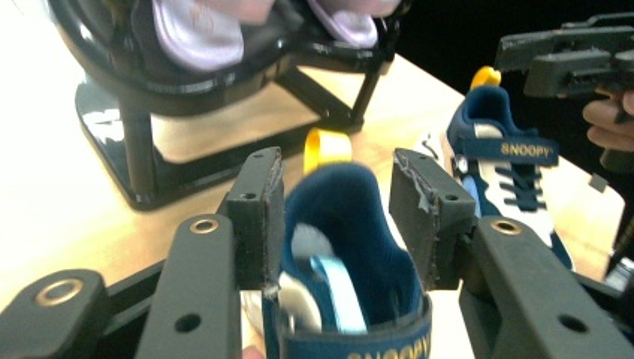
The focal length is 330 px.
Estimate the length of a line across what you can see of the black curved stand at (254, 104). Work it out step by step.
Physical size ≈ 28.4 cm
Endpoints: (77, 104), (367, 104)
Size in the image = 367 − 77 = 290 px
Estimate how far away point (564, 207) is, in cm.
39.8
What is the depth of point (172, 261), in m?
0.063
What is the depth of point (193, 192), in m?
0.259
